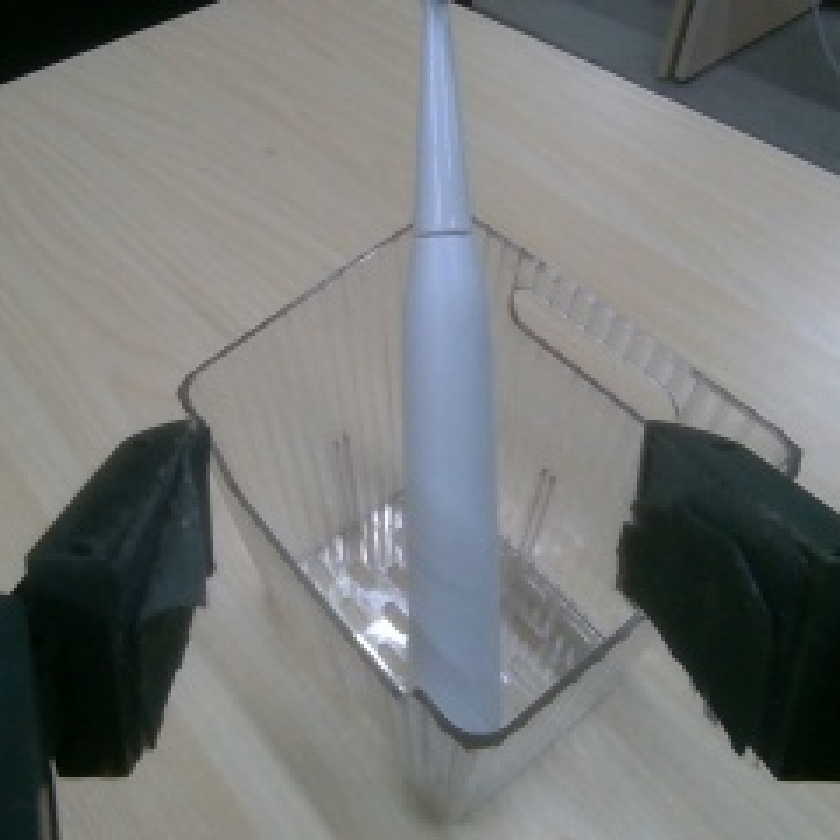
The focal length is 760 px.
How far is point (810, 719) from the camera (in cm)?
6.9
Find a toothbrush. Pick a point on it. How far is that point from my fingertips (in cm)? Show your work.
Where the fingertips would meet: pixel (411, 478), depth ≈ 11.2 cm
Toothbrush: pixel (449, 341), depth ≈ 19.0 cm
Ahead = object depth - fingertip depth = 19.0 - 11.2 = 7.8 cm
Right of the fingertips ≈ 1.6 cm
Down from the fingertips ≈ -2.9 cm
Straight-line distance = sqrt(ahead^2 + right^2 + down^2) = sqrt(7.8^2 + 1.6^2 + (-2.9)^2) = 8.5 cm
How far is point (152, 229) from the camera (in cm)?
39.2
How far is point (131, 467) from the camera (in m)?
0.084
